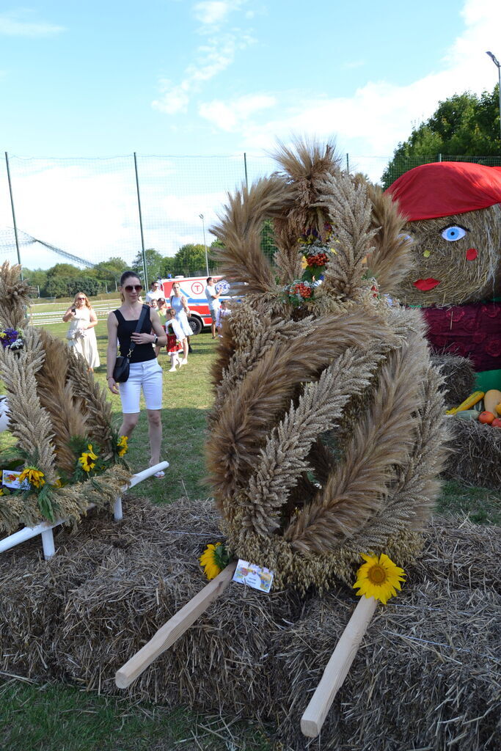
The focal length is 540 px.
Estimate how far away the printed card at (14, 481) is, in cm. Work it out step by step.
Endpoints: (1, 484), (29, 484)
True span ≈ 14.1 cm
Span in the image = 29 - 1 = 28 px
Depth = focal length · true span / span in the image = 540 · 14.1 / 28 = 271.9 cm
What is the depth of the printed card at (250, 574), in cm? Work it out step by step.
Endpoints: (234, 570), (272, 584)
True span ≈ 15.7 cm
Span in the image = √((272 - 234)² + (584 - 570)²) = 40 px
Depth = focal length · true span / span in the image = 540 · 15.7 / 40 = 211.9 cm
